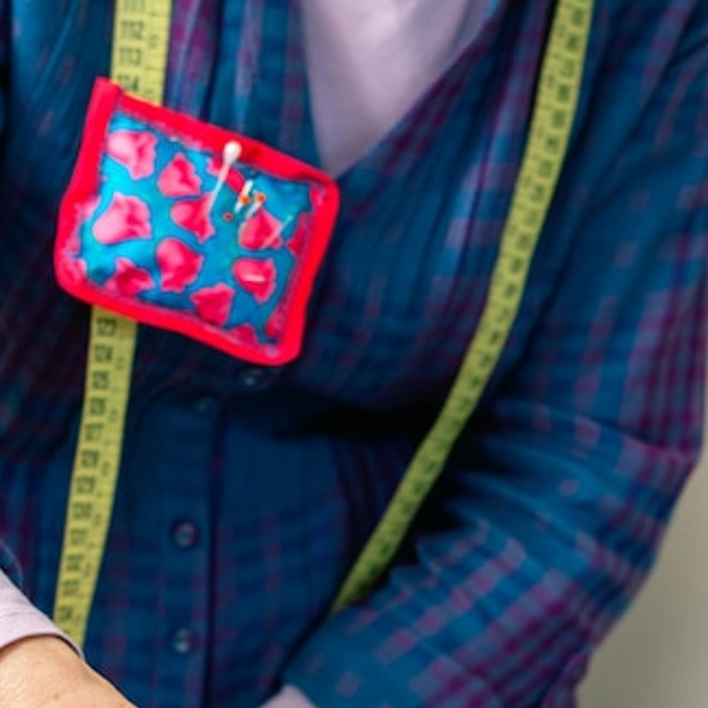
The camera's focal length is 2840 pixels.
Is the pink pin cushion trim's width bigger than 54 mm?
yes

